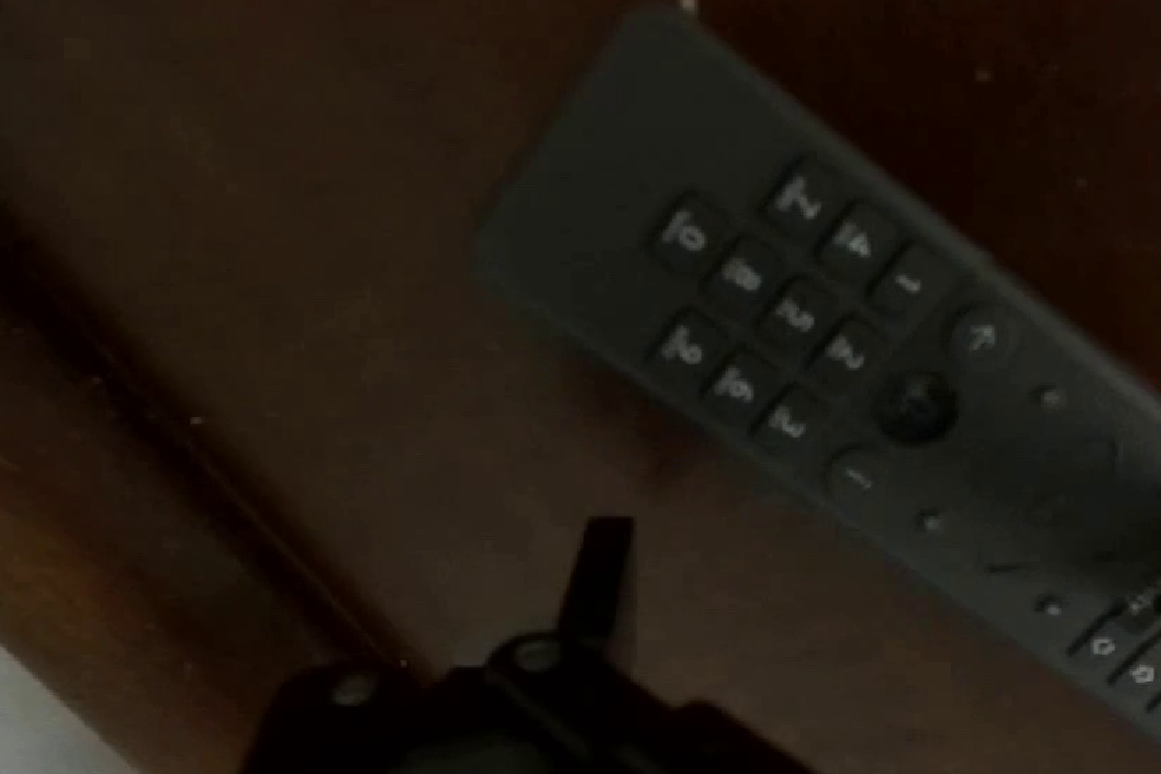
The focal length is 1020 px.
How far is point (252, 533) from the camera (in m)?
0.186
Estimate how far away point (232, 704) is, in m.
0.178
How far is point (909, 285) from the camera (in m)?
0.140
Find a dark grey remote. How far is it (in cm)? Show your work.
Position in the image: (701, 230)
Opposite edges: (865, 535), (1048, 307)
Size in pixels = √((1048 − 865)² + (535 − 307)²) = 292 px
Physical size ≈ 4.2 cm
Distance = focal length × physical size ÷ size in pixels = 1020 × 4.2 ÷ 292 = 14.7 cm
